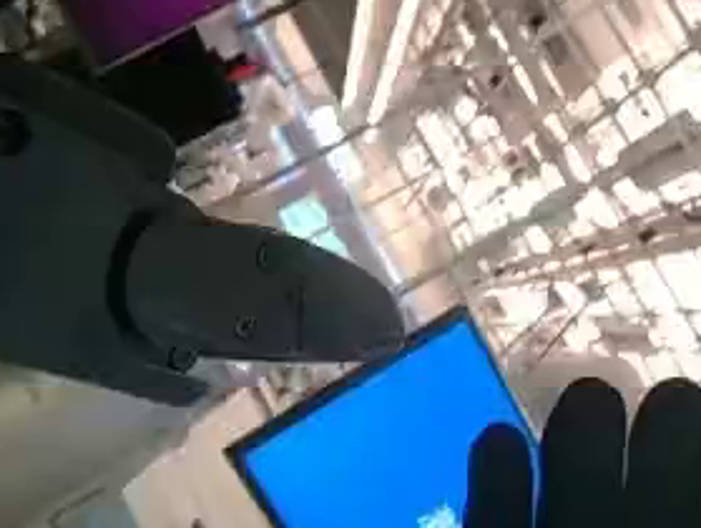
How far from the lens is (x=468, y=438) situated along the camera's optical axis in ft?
4.174

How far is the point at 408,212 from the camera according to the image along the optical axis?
5403 mm

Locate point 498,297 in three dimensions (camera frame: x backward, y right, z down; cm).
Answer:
(-561.9, 84.1, 18.5)

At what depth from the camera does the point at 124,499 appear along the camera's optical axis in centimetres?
109.7

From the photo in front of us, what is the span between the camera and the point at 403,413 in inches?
49.25

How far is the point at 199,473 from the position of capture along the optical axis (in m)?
1.502

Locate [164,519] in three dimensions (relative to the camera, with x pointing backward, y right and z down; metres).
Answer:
(-1.196, -0.216, 0.295)

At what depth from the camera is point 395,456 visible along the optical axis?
1255 millimetres

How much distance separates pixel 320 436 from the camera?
1.233 metres

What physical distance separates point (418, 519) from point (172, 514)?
0.303m

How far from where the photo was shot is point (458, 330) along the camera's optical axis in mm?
1259

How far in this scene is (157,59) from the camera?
5.890 feet

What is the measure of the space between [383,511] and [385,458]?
6.5cm

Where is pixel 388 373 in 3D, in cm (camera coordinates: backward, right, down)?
(-124.4, 4.8, 13.3)

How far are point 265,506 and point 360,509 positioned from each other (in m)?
0.117
